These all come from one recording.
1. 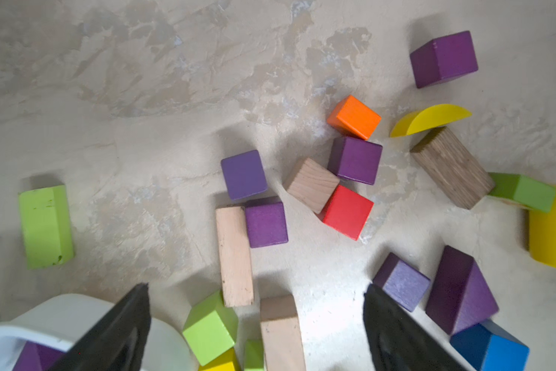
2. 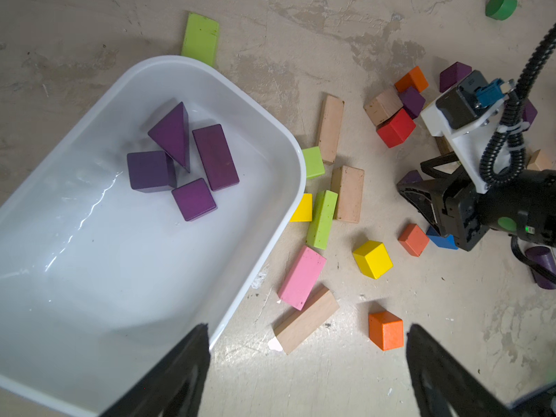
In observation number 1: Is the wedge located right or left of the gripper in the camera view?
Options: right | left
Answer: right
